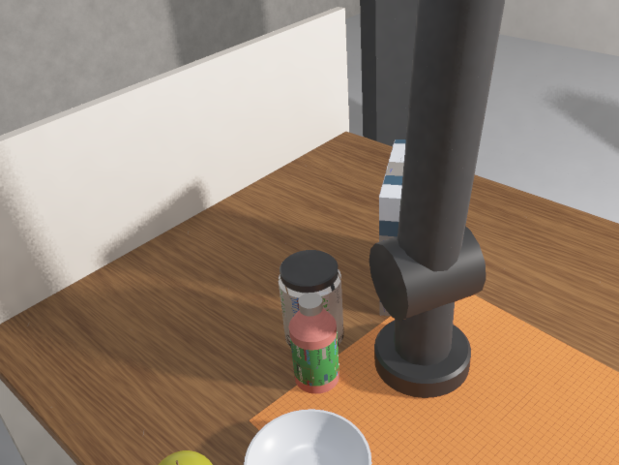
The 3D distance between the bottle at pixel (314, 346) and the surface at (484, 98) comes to 367 millimeters.
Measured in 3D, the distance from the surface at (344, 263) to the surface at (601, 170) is 1732 millimeters.
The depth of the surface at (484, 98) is 602 millimeters.
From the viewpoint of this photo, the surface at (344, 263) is 1071 millimeters away.
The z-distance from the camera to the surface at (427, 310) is 762 millimeters.
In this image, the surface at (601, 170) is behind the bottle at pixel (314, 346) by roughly 1624 millimeters.
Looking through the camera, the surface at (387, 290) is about 775 millimeters away.
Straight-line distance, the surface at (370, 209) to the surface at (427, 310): 462 millimeters.
